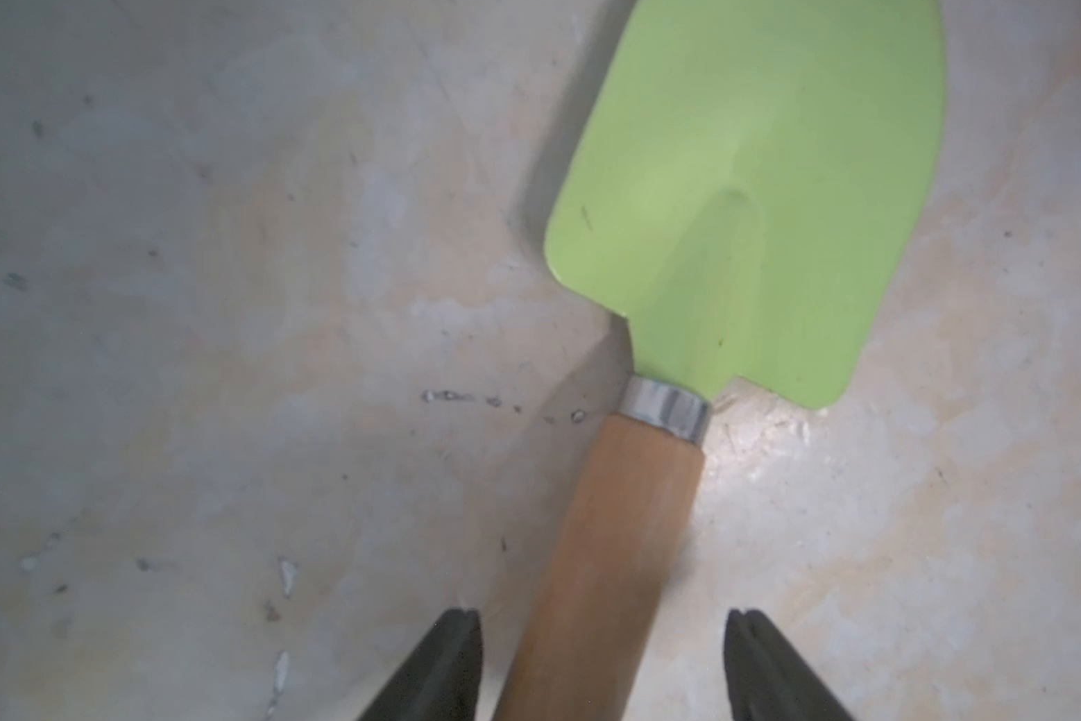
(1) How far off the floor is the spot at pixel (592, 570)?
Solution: 21 millimeters.
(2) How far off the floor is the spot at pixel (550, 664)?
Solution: 24 millimeters.
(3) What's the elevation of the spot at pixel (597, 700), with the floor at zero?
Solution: 26 millimeters.
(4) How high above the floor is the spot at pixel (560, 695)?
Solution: 26 millimeters.
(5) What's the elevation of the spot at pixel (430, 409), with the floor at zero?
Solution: 0 millimeters.
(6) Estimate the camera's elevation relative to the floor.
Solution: 97 millimeters.
